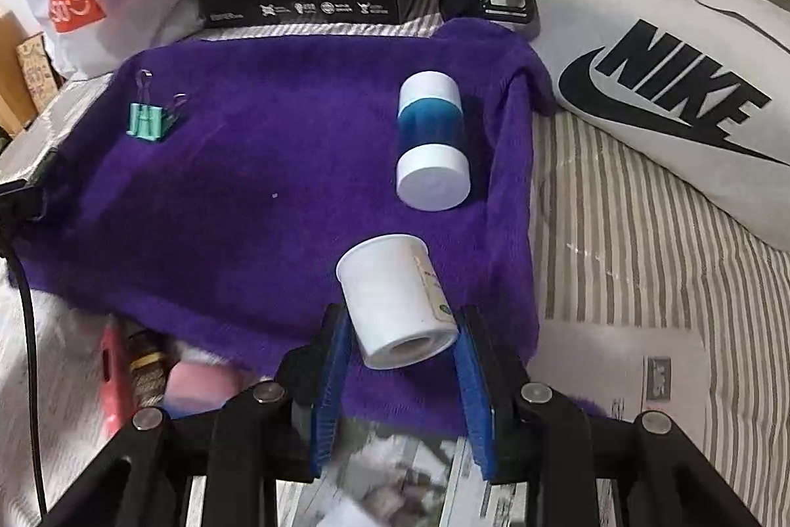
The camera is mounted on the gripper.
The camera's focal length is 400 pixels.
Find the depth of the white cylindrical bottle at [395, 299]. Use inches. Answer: Maybe 4.2in.
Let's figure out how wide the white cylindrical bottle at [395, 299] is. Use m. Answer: Close to 0.027m.
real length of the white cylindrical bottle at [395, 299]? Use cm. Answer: 3.9cm.
